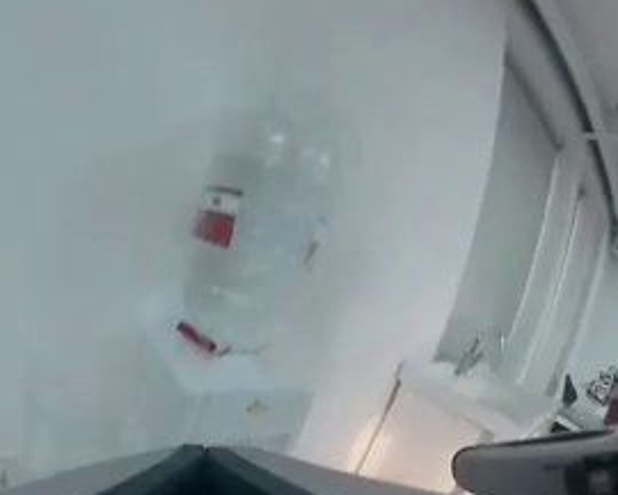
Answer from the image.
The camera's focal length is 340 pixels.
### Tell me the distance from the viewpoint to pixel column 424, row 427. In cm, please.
126.2 cm.

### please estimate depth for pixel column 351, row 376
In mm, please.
1203 mm.

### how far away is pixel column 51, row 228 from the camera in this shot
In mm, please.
568 mm.

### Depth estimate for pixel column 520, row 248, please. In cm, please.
249.1 cm.

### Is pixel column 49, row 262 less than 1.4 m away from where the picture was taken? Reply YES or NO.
YES.

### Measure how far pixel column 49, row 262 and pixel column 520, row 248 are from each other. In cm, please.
281.9 cm.

